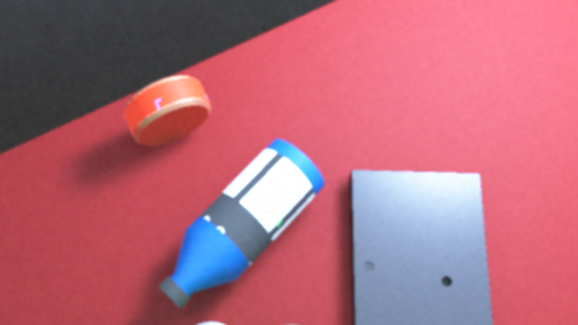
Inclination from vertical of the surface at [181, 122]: 0°
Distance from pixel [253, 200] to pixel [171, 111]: 11.8 cm
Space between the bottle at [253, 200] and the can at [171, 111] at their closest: 6.9 cm
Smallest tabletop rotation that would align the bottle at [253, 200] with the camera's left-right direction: 48°
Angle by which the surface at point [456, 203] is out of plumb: 90°
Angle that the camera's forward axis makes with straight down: 20°
